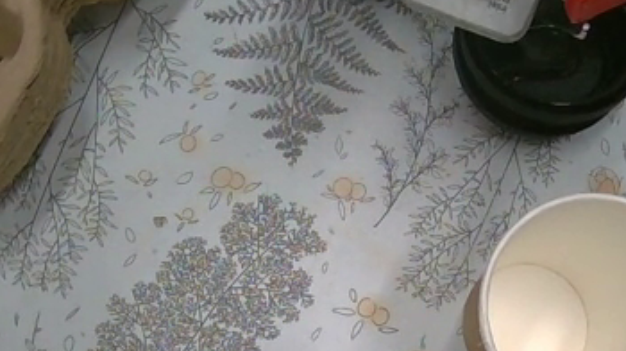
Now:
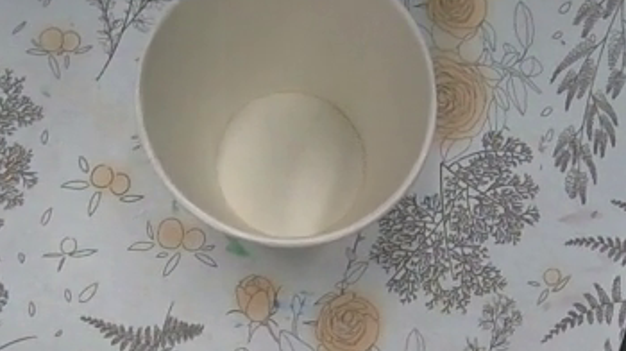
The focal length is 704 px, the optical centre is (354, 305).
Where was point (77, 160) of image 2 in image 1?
[348, 291]
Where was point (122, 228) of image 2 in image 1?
out of view
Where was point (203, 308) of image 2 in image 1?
out of view
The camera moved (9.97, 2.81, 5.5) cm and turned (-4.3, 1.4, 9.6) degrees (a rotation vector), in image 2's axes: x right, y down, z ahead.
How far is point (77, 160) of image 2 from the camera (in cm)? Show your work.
Match in image 1: (348, 291)
Lens distortion: small
Without the rotation = (348, 291) rotated by (4.3, -1.4, -9.6) degrees = (324, 241)
Disparity in x = 324 - 77 = 247 px
Pixels from centre = 324 - 354 = -30 px
Depth = (focal length · move right - pixels from centre · move ahead) / disparity = (704 · 9.97 - (-30) · 5.5) / 247 = (7018.88 - (-165)) / 247 = 7183.88 / 247 = 29.1 cm
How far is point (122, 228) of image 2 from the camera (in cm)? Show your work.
Match in image 1: out of view, so can't triangulate
Depth by eye ≈ 28.8 cm
